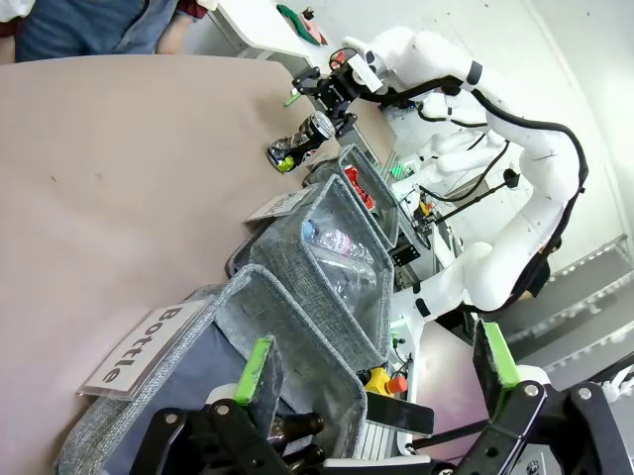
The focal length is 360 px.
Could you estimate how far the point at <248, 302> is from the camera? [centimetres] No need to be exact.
40
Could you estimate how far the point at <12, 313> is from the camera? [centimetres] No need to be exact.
24
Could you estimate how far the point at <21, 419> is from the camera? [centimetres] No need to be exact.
19
